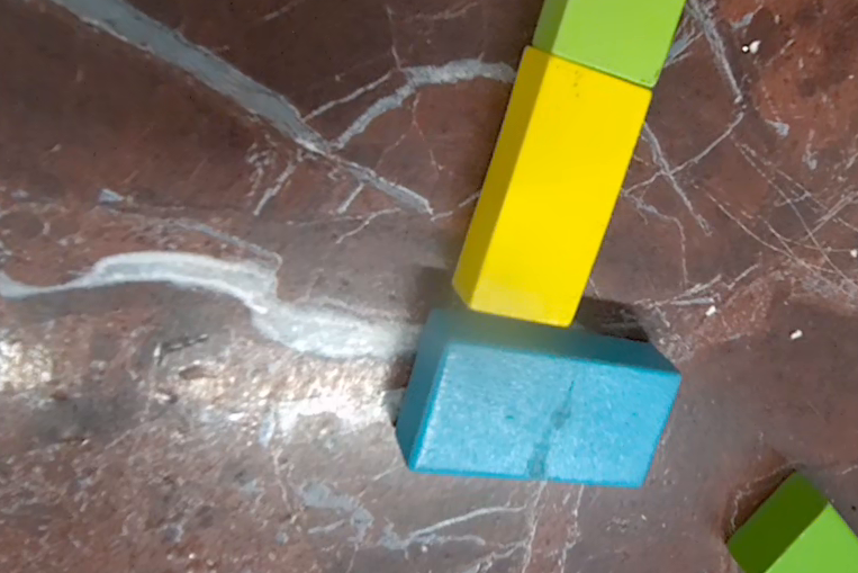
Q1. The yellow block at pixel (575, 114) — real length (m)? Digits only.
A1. 0.049

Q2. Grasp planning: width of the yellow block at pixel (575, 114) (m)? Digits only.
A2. 0.027

